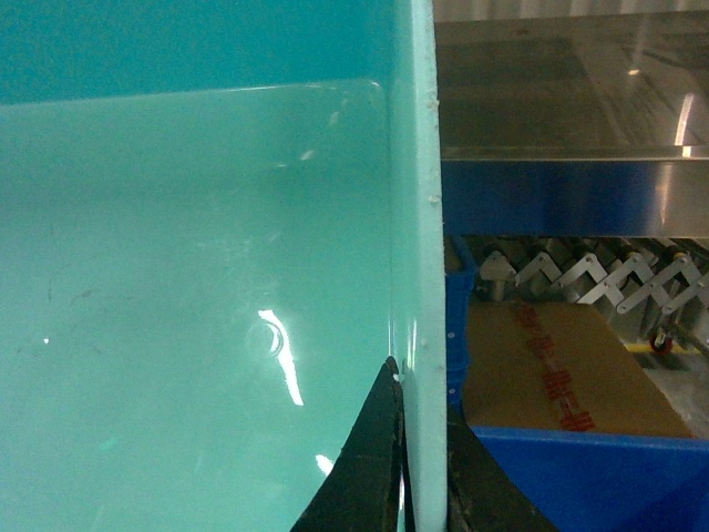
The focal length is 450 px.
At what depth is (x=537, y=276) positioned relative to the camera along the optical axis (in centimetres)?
120.4

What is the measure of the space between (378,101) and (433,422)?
0.138 meters

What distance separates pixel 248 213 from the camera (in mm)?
182

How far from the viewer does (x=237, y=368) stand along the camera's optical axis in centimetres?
16.9

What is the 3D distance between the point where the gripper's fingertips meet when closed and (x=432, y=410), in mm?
27

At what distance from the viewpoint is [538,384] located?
890 millimetres

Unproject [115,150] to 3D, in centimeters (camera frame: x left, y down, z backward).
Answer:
(10.6, -5.4, -19.1)

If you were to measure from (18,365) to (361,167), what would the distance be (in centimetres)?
16.1

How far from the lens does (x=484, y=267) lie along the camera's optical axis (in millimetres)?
1175

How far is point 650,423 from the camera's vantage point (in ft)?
2.558

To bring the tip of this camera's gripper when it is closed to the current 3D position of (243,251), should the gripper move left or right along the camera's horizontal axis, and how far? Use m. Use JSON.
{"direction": "left", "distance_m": 0.057}

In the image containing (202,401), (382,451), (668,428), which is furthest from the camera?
(668,428)

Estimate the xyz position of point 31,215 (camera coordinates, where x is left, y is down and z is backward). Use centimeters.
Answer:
(14.4, -2.6, -19.3)

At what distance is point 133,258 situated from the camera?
0.607 ft

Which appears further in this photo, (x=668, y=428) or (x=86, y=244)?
(x=668, y=428)

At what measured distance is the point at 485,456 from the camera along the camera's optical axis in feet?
0.235

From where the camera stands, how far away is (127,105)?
0.625 feet

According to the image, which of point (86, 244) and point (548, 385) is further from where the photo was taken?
point (548, 385)

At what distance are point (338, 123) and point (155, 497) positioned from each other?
0.159 m

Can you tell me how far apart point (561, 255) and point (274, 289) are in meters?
1.197

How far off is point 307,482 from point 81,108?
181 mm

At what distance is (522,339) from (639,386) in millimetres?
248

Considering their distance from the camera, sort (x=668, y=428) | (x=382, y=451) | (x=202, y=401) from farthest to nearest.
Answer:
(x=668, y=428) > (x=202, y=401) > (x=382, y=451)

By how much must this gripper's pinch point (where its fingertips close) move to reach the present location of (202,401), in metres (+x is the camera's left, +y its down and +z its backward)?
(0.070, 0.025, -0.067)

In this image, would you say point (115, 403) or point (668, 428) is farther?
point (668, 428)

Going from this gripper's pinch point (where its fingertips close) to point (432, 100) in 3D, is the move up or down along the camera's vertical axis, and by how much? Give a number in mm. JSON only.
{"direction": "up", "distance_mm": 52}

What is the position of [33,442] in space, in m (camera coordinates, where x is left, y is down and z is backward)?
(0.128, 0.066, -0.173)
